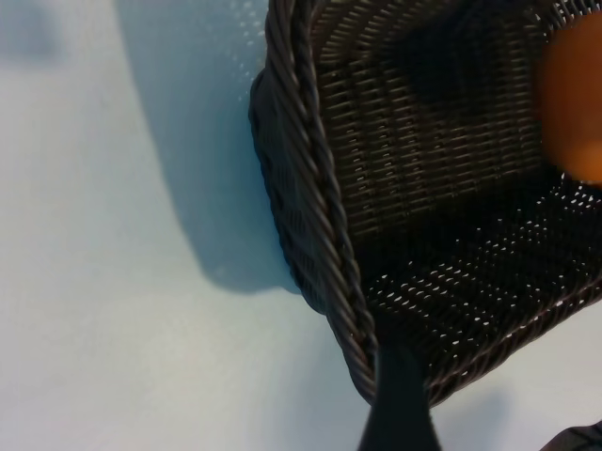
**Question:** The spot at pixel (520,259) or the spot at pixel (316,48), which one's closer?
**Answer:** The spot at pixel (316,48).

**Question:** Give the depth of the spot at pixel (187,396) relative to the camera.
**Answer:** ~30.7 centimeters.

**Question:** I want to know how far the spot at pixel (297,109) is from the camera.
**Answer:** ~20.4 centimeters.

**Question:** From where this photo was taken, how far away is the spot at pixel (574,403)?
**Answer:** ~55.1 centimeters.

